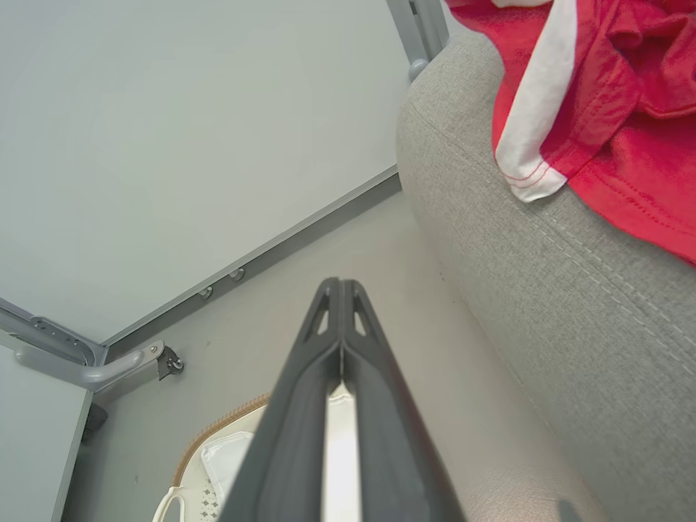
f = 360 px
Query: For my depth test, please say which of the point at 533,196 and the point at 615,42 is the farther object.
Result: point at 533,196
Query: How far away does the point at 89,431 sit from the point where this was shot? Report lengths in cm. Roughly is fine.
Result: 79
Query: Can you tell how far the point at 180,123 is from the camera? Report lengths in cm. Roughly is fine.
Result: 58
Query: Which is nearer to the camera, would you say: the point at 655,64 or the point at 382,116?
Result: point at 655,64
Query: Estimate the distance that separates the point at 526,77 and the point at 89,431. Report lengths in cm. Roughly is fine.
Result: 105
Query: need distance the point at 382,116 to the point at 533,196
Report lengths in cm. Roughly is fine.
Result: 52
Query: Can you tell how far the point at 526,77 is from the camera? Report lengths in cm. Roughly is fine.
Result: 18
